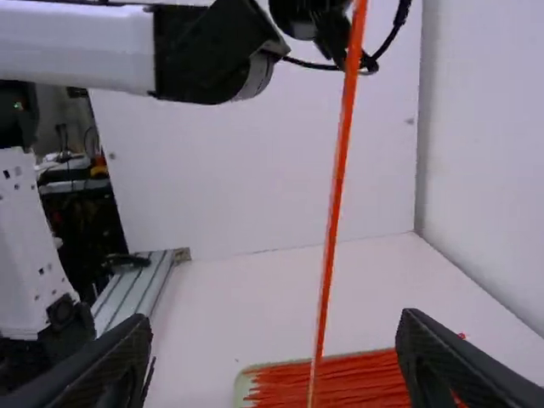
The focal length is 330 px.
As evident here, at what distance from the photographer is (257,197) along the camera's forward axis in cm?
84.9

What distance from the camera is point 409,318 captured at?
89mm

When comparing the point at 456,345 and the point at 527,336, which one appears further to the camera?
the point at 527,336

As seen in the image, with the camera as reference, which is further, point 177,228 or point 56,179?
point 56,179

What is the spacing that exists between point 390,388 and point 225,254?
53.6 cm

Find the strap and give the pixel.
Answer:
[336,213]

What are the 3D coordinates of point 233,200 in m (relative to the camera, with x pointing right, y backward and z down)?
(-0.100, -0.846, -0.019)

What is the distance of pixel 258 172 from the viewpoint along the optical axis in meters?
0.83

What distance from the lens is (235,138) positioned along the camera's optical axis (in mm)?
798

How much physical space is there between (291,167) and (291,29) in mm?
624

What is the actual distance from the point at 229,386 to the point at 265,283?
10.92 inches

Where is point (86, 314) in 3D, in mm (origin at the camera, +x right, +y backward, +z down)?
(-224, -396, 128)

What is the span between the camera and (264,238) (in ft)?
2.90

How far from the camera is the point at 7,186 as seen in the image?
0.31 m

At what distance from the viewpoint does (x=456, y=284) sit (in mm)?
679

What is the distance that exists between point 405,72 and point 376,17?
0.14m

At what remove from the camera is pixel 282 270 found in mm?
796

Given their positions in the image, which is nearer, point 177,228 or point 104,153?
point 104,153
